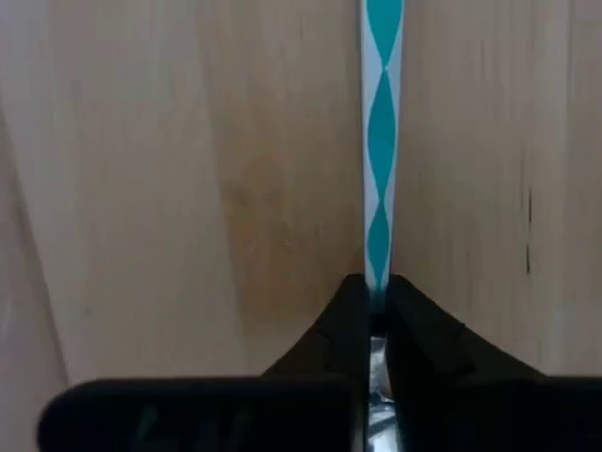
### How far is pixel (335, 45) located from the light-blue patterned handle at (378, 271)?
5.4 centimetres.

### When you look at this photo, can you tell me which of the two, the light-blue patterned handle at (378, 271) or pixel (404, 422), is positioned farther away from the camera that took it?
The light-blue patterned handle at (378, 271).

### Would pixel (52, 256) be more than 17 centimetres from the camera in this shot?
Nope.

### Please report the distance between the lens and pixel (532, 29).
9.4 centimetres.

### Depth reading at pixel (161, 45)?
9.2 centimetres.

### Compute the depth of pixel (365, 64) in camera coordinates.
9.3 centimetres.

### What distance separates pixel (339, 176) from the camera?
9.9 centimetres.

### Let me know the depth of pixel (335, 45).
9.3 centimetres.

